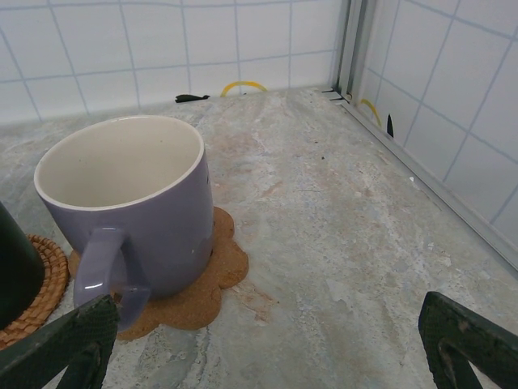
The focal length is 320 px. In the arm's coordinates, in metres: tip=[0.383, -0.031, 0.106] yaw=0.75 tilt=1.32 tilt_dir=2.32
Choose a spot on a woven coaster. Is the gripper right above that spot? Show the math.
Woven coaster: pixel (53, 280)
Where the gripper would land: below the picture
Gap right in the picture ≈ -0.145 m
Gap up in the picture ≈ 0.073 m
Picture right, in the arm's axes = (cos(yaw), sin(yaw)) = (cos(0.75), sin(0.75)) = (0.732, 0.682)
Picture up, in the arm's axes = (-sin(yaw), cos(yaw)) = (-0.682, 0.732)
Move = gap right × picture right + gap up × picture up = -0.145 × (0.732, 0.682) + 0.073 × (-0.682, 0.732) = (-0.156, -0.045) m
Goal = tip + move = (0.383, -0.031) + (-0.156, -0.045) = (0.227, -0.076) m
Length of the move = √((-0.156)² + (-0.045)²) = 0.162 m
Lined up (within 0.02 m)? 0.162 ≥ 0.02, so no
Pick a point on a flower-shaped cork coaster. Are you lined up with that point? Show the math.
Flower-shaped cork coaster: pixel (206, 279)
Where the gripper would land: below the picture
Gap right in the picture ≈ -0.042 m
Gap up in the picture ≈ 0.074 m
Picture right, in the arm's axes = (cos(yaw), sin(yaw)) = (cos(0.75), sin(0.75)) = (0.732, 0.682)
Picture up, in the arm's axes = (-sin(yaw), cos(yaw)) = (-0.682, 0.732)
Move = gap right × picture right + gap up × picture up = -0.042 × (0.732, 0.682) + 0.074 × (-0.682, 0.732) = (-0.081, 0.026) m
Goal = tip + move = (0.383, -0.031) + (-0.081, 0.026) = (0.302, -0.005) m
Length of the move = √((-0.081)² + 0.026²) = 0.085 m
Lined up (within 0.02 m)? 0.085 ≥ 0.02, so no
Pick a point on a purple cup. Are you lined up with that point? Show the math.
Purple cup: pixel (129, 207)
Where the gripper would land: below the picture
Gap right in the picture ≈ -0.061 m
Gap up in the picture ≈ 0.053 m
Picture right, in the arm's axes = (cos(yaw), sin(yaw)) = (cos(0.75), sin(0.75)) = (0.732, 0.682)
Picture up, in the arm's axes = (-sin(yaw), cos(yaw)) = (-0.682, 0.732)
Move = gap right × picture right + gap up × picture up = -0.061 × (0.732, 0.682) + 0.053 × (-0.682, 0.732) = (-0.081, -0.003) m
Goal = tip + move = (0.383, -0.031) + (-0.081, -0.003) = (0.302, -0.034) m
Length of the move = √((-0.081)² + (-0.003)²) = 0.081 m
Lined up (within 0.02 m)? 0.081 ≥ 0.02, so no
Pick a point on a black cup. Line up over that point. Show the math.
Black cup: pixel (12, 267)
Where the gripper would land: below the picture
Gap right in the picture ≈ -0.150 m
Gap up in the picture ≈ 0.060 m
Picture right, in the arm's axes = (cos(yaw), sin(yaw)) = (cos(0.75), sin(0.75)) = (0.732, 0.682)
Picture up, in the arm's axes = (-sin(yaw), cos(yaw)) = (-0.682, 0.732)
Move = gap right × picture right + gap up × picture up = -0.150 × (0.732, 0.682) + 0.060 × (-0.682, 0.732) = (-0.151, -0.058) m
Goal = tip + move = (0.383, -0.031) + (-0.151, -0.058) = (0.232, -0.089) m
Length of the move = √((-0.151)² + (-0.058)²) = 0.162 m
Lined up before the move (within 0.02 m)? 0.162 ≥ 0.02, so no
